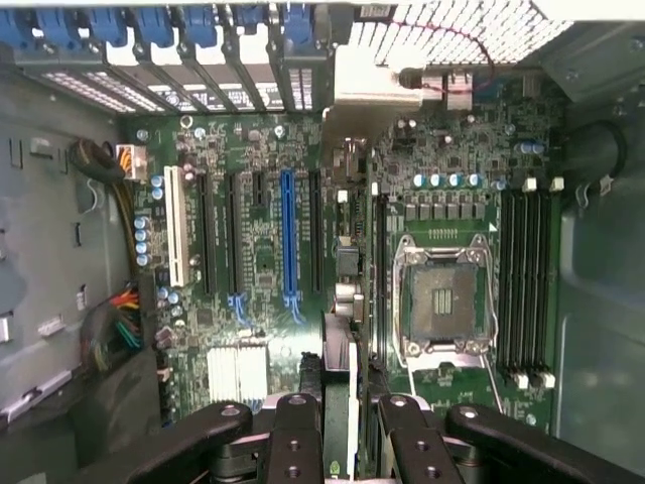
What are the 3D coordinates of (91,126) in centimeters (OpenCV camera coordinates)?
(-14.8, -7.7, 25.2)

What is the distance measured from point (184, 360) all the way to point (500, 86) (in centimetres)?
31.1

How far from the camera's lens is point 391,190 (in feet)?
0.970

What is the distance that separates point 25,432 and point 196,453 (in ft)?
0.464

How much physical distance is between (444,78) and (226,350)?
249 mm

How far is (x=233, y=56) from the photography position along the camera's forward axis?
185mm

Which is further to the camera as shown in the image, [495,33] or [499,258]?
[499,258]

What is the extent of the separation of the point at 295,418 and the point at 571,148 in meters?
0.290

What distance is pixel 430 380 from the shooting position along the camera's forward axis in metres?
0.310

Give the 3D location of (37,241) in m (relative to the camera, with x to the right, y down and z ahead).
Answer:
(-0.148, -0.003, 0.204)

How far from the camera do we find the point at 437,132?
0.290m

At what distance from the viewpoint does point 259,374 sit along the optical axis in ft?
0.997

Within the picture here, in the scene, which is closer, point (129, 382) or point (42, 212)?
point (42, 212)

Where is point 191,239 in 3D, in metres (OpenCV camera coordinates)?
(-0.097, -0.005, 0.296)

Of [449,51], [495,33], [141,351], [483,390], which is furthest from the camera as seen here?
[483,390]

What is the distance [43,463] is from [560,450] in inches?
8.27

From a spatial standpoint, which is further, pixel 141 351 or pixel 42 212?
pixel 141 351

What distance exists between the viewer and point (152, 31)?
0.550 feet

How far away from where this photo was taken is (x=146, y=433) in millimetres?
264

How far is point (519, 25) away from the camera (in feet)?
0.621

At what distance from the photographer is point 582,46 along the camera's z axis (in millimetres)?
204

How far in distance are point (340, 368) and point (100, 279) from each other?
0.200 meters

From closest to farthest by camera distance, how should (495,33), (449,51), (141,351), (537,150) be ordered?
(495,33) → (449,51) → (141,351) → (537,150)
